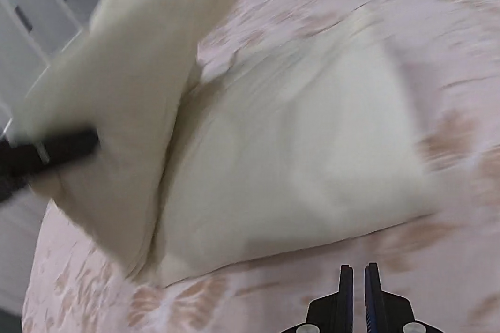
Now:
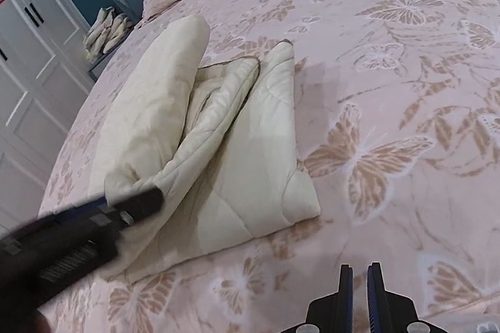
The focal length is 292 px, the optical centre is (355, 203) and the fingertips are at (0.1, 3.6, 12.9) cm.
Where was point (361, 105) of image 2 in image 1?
[469, 94]
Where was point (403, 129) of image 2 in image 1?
out of view
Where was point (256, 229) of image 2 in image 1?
[349, 225]
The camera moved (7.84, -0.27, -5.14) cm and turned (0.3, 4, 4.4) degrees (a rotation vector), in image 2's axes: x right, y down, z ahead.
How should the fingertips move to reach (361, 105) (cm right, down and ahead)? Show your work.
In image 1: (469, 94)
Lens distortion: too large to triangulate
Depth ≈ 31.0 cm
Right of the camera ≈ 0.6 cm
Down from the camera ≈ -10.9 cm
From the fingertips = (right, down, depth) - fingertips = (0.6, -10.9, 31.0) - (0.1, 3.6, 12.9) = (0.5, -14.5, 18.1) cm
Between the fingers? no
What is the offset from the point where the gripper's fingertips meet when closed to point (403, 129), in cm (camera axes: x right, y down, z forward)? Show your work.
In image 1: out of view, so can't triangulate
Depth ≈ 28.0 cm
Right of the camera ≈ 4.7 cm
Down from the camera ≈ -7.3 cm
From the fingertips = (right, down, depth) - fingertips = (4.7, -7.3, 28.0) - (0.1, 3.6, 12.9) = (4.6, -10.9, 15.1) cm
Between the fingers? no
